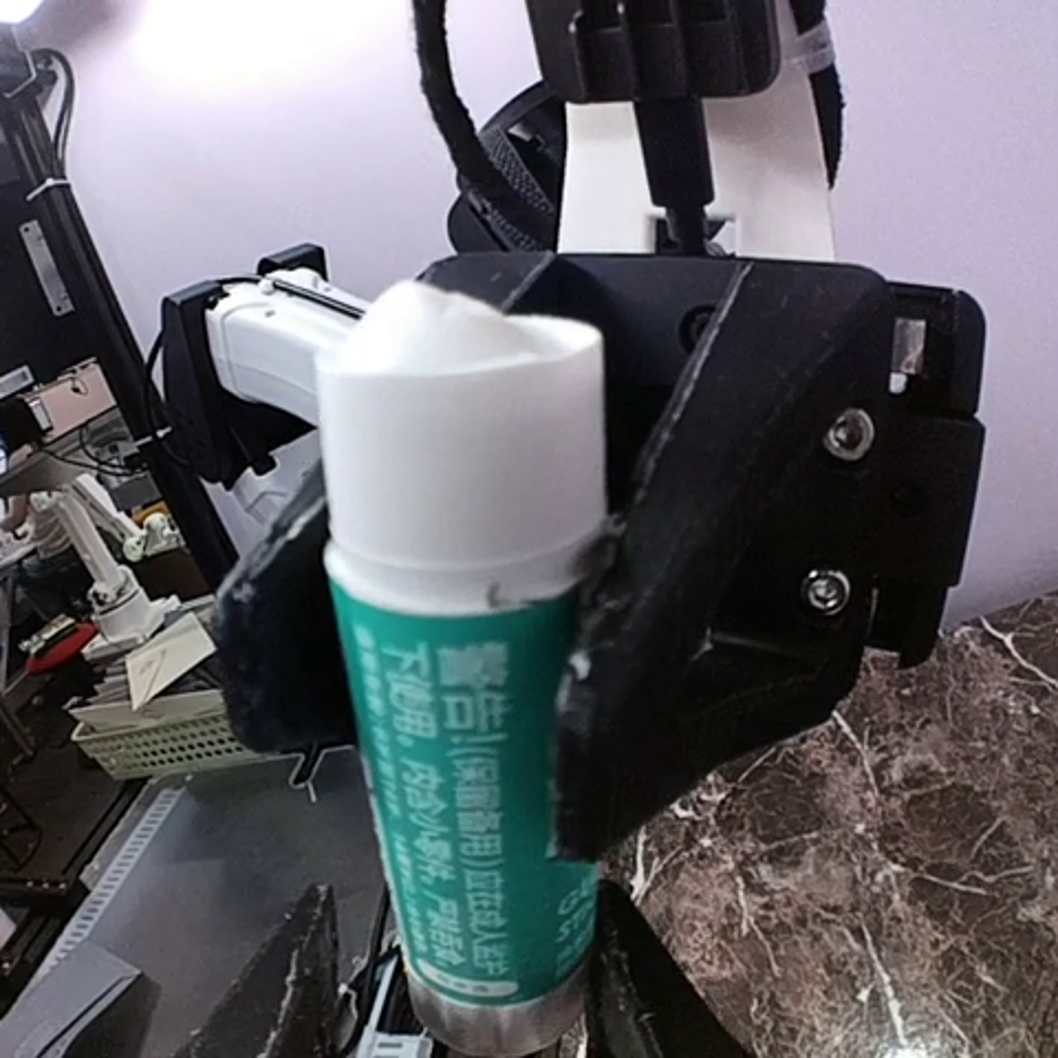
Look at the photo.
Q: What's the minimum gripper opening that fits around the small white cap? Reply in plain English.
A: 2.0 cm wide.
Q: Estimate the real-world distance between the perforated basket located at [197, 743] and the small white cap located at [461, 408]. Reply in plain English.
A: I'd say 81.0 cm.
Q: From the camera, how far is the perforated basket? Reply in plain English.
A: The depth is 76.7 cm.
